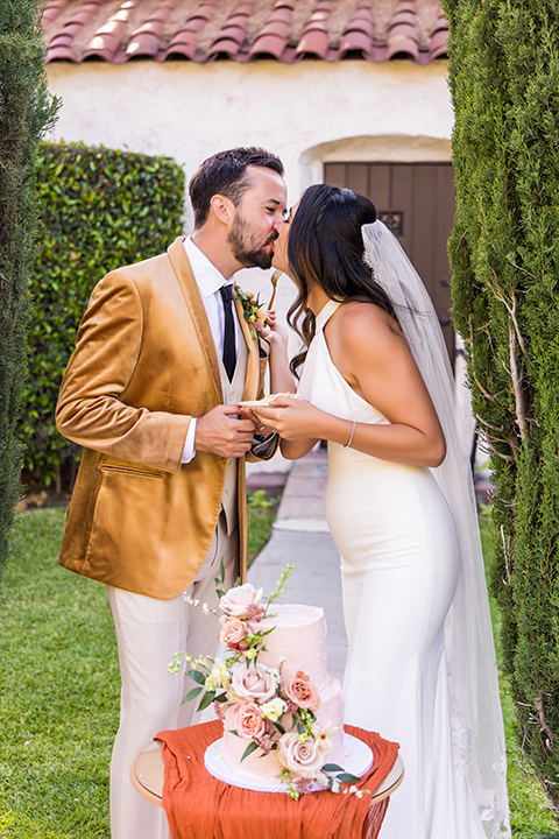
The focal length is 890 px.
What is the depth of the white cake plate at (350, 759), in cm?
206.1
